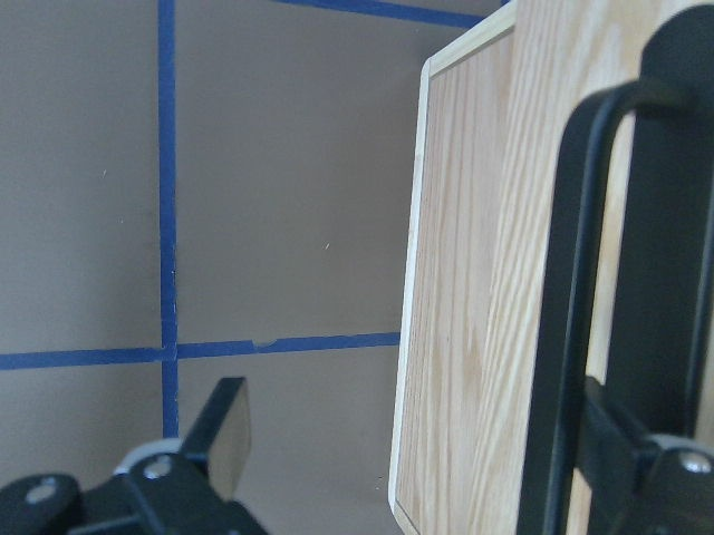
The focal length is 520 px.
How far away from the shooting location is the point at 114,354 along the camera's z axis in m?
0.337

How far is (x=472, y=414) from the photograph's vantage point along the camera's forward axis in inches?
11.25

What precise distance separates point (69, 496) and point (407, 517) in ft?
1.056

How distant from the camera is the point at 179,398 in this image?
0.352 metres

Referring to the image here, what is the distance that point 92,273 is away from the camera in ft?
1.077

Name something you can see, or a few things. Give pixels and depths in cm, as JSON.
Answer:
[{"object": "handle", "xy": [558, 278], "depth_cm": 13.3}]

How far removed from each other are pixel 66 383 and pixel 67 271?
0.237 ft

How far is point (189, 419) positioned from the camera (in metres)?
0.355

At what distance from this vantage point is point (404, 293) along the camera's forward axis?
39.0 cm

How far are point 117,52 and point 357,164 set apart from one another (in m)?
0.166

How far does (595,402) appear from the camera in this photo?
0.415ft

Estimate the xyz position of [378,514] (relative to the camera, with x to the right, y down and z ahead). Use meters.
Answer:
(0.010, 0.194, 0.406)

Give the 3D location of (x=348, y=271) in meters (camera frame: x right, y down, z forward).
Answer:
(-0.013, 0.004, 0.377)

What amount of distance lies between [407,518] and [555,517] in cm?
26.6

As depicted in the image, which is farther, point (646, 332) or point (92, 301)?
point (92, 301)

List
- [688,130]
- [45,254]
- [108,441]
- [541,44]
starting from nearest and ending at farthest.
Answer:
1. [688,130]
2. [541,44]
3. [45,254]
4. [108,441]

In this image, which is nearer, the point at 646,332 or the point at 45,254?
the point at 646,332

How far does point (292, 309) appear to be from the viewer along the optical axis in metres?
0.368
